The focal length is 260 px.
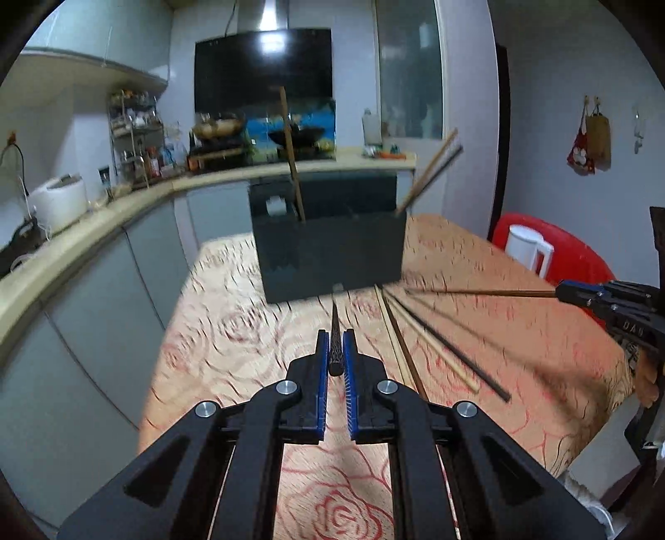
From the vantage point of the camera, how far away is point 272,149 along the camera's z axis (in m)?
1.491

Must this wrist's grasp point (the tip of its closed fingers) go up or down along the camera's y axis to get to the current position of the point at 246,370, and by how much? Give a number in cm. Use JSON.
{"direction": "down", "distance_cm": 6.8}

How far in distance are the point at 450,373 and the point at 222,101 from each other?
1.660 meters

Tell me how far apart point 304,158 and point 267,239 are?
1030 millimetres

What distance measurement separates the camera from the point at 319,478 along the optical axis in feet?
0.508

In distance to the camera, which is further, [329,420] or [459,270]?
[459,270]

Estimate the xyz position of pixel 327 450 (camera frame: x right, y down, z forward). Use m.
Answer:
(-0.004, 0.146, 0.178)

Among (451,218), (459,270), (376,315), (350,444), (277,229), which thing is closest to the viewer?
(350,444)

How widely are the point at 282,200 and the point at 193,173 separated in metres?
1.206

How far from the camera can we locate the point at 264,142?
145.7 centimetres

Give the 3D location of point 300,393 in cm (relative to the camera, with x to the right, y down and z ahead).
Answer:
(-1.1, 3.9, 7.8)

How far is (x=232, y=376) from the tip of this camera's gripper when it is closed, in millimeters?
174

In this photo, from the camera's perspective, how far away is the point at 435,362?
0.838ft

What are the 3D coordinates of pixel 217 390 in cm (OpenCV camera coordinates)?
(-11.9, 11.9, 22.8)

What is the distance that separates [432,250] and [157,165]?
58.45 inches

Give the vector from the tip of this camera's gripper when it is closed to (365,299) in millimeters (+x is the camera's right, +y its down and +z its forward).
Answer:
(47, -1, 232)

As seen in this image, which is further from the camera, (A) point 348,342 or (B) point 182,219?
(B) point 182,219

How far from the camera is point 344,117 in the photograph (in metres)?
1.463

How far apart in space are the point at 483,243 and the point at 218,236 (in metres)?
1.117

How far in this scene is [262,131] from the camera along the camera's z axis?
4.640ft

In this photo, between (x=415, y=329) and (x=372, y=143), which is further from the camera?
(x=372, y=143)

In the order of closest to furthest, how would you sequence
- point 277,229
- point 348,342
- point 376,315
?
point 348,342
point 277,229
point 376,315

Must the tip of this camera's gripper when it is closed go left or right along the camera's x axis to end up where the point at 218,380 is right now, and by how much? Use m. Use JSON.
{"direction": "left", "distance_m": 0.122}

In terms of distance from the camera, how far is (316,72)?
117.8 centimetres

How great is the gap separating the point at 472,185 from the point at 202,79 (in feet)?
5.251

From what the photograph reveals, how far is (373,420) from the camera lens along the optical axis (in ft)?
0.221

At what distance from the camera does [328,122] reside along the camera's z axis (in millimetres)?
1465
